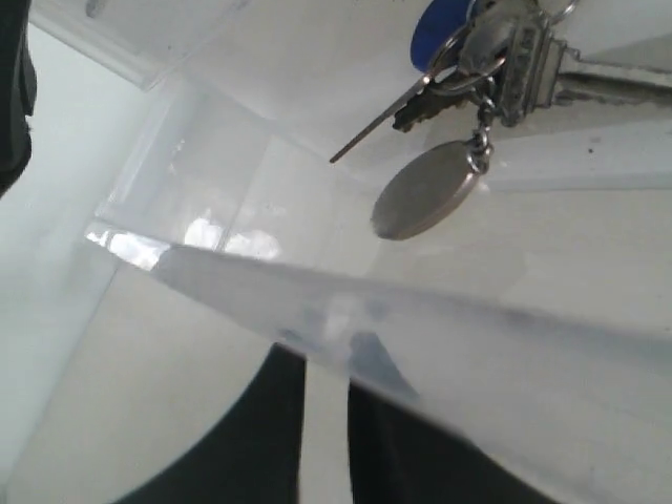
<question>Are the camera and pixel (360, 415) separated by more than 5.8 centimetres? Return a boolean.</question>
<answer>True</answer>
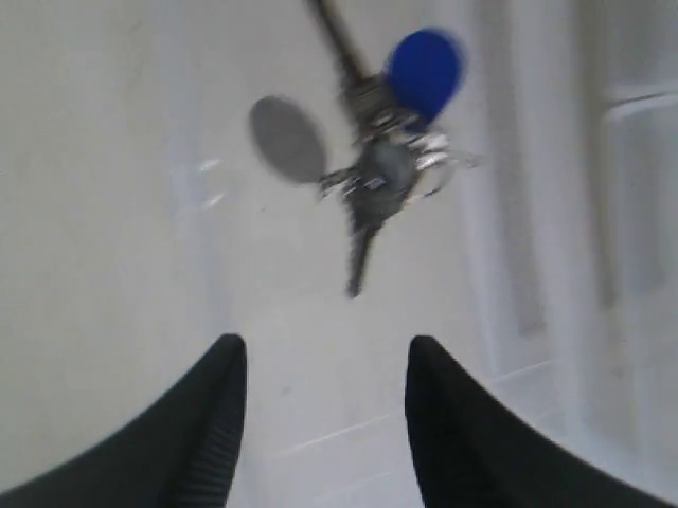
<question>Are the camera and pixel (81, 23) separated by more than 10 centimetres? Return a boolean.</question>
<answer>True</answer>
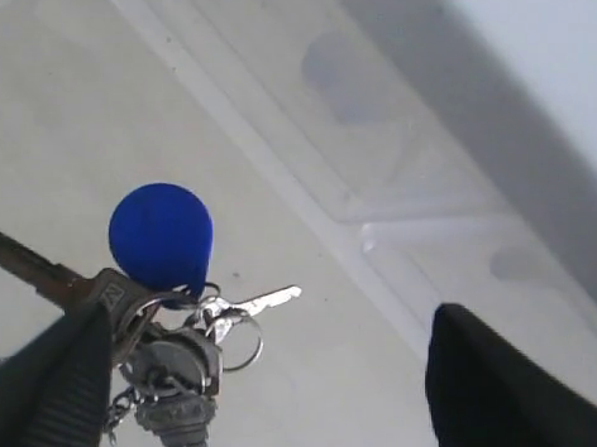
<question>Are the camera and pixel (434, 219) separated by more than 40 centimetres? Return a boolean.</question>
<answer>False</answer>
